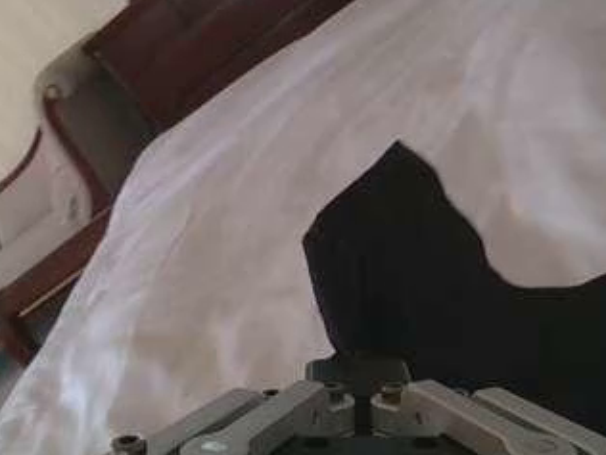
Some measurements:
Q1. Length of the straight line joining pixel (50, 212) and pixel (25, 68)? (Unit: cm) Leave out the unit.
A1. 68.4

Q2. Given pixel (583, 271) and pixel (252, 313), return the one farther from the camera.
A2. pixel (252, 313)

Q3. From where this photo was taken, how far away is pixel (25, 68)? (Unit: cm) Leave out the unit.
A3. 345.0

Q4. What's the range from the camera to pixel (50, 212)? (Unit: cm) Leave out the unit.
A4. 360.8

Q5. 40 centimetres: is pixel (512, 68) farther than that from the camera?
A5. Yep

